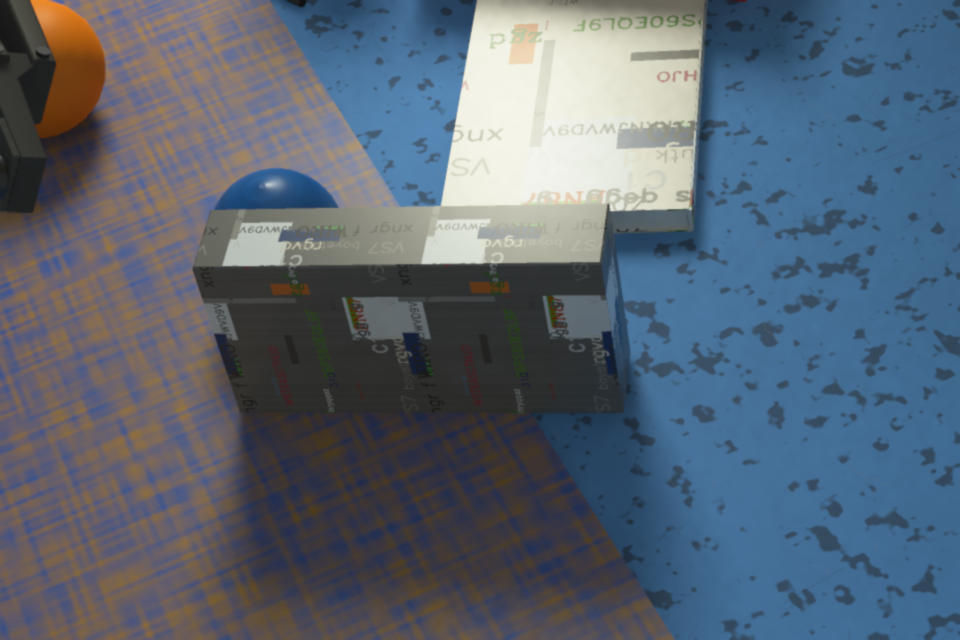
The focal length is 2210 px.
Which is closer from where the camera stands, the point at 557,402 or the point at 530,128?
the point at 557,402

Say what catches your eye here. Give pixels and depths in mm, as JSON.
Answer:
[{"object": "box", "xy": [418, 308], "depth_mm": 977}]

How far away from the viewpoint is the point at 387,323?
3.237ft

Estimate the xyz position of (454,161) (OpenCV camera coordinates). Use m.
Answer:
(-0.013, -0.081, 1.129)

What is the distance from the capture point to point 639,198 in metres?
1.089

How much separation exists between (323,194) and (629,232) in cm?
15.3

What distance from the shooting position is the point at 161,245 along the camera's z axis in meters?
1.137

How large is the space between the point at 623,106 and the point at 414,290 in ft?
0.727

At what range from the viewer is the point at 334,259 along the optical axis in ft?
3.174

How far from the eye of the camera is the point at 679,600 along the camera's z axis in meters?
0.934

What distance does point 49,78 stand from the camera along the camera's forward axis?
0.689m

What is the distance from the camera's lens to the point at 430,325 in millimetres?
984

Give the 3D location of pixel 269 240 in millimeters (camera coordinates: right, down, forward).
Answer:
(-94, -35, 982)

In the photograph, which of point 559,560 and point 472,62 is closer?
point 559,560

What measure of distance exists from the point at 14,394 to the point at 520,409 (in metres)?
0.253

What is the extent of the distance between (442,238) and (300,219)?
2.69 inches

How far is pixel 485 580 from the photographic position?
95.5cm

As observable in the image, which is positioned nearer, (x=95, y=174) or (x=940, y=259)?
(x=940, y=259)
